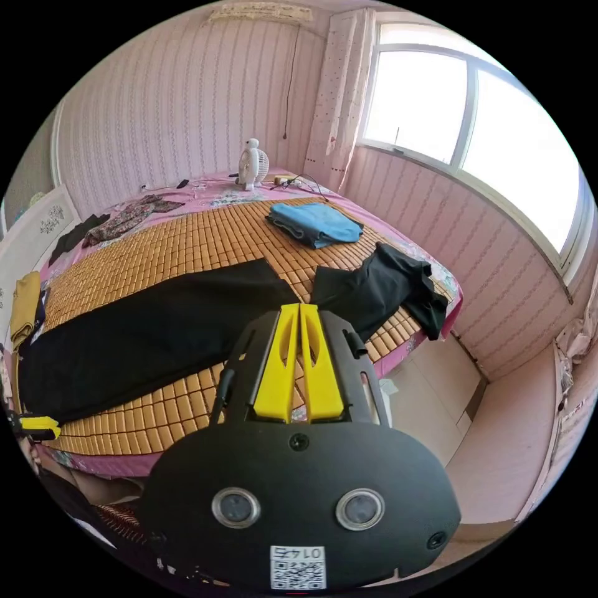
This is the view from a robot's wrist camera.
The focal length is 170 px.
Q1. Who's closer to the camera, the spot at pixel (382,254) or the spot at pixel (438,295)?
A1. the spot at pixel (438,295)

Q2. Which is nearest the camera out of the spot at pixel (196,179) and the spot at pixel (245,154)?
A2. the spot at pixel (245,154)

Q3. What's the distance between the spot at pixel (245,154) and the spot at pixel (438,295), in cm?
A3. 113.6 centimeters

